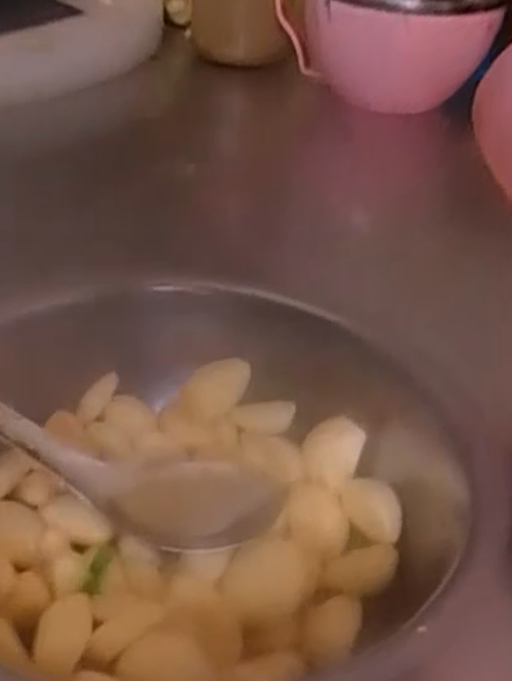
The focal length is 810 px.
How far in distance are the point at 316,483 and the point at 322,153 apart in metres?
0.466

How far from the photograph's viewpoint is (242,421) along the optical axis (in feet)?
0.980

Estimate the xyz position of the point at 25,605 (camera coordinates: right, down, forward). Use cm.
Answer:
(-6.3, 7.3, 21.0)

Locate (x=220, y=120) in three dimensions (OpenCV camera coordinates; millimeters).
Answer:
(-32, -184, 721)

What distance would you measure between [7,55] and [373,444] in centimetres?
46.9

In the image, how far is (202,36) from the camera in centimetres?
84.8

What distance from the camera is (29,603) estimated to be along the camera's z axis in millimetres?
211

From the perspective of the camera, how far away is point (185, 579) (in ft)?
0.755

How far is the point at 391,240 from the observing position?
2.306 ft

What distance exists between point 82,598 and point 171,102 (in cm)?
60.4

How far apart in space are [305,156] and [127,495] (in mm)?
496

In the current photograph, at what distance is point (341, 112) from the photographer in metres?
0.686

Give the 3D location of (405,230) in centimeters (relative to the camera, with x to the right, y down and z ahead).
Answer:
(12.1, -8.6, 68.2)

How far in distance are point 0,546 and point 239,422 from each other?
101 mm

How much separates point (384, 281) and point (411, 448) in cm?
46.4

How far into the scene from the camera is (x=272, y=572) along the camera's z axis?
0.787 ft

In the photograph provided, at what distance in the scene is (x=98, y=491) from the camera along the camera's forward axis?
255 mm

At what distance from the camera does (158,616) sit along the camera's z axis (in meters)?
0.217
